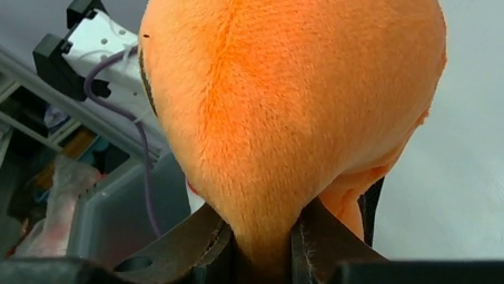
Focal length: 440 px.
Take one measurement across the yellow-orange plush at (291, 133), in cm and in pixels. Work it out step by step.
Real span ~ 6.6 cm
Edge pixels: (182, 167), (434, 90)
Span in pixels = sqrt((434 - 182)**2 + (167 - 90)**2) = 264 px
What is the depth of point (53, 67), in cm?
45.7
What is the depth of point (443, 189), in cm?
57.8
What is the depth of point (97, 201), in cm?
83.0
